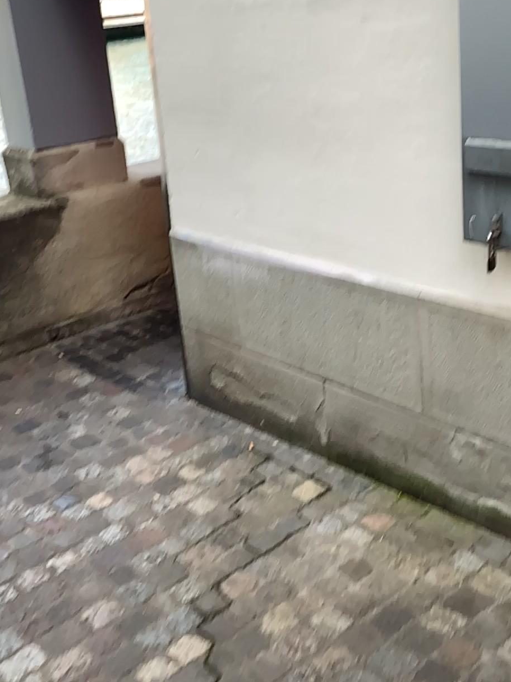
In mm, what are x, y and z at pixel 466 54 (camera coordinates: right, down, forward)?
(506, -686, 2105)

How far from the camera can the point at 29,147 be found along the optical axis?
14.1ft

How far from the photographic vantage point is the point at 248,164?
298 centimetres

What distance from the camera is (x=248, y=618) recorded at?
233cm

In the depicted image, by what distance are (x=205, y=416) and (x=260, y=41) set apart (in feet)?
4.74

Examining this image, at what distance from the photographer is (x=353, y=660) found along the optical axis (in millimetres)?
2133

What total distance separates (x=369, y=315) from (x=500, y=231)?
23.8 inches

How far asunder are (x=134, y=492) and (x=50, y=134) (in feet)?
6.74

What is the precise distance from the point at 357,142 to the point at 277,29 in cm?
45

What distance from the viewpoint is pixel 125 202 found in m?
4.47

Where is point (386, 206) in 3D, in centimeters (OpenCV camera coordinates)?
(38, -39, 254)

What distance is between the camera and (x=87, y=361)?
4.10 metres

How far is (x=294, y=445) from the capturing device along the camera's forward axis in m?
3.17

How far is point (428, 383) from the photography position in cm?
260

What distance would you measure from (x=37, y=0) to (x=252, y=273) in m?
1.88

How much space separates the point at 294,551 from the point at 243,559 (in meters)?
0.14

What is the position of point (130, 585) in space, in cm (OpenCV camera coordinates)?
(-35, 68, 252)

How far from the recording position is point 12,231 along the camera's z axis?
13.5ft
